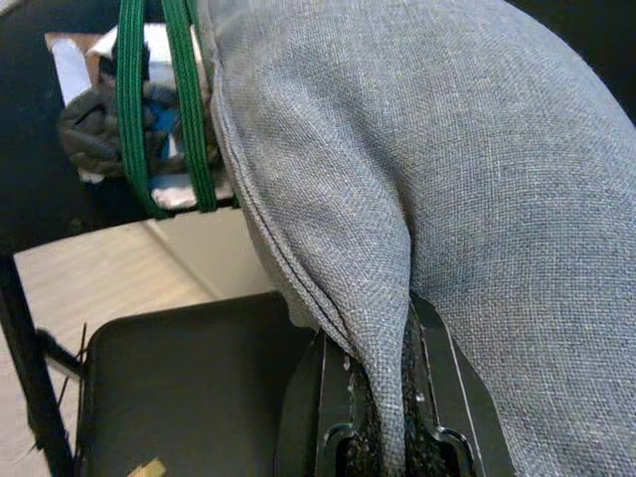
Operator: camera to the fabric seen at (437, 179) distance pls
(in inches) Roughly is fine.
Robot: 4 inches
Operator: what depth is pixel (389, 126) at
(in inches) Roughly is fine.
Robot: 4 inches
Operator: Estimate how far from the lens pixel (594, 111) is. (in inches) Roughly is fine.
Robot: 4 inches
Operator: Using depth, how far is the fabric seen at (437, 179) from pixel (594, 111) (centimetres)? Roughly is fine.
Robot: 5 centimetres
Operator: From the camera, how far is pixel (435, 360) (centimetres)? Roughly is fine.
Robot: 8 centimetres
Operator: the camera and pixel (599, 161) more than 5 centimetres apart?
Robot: Yes
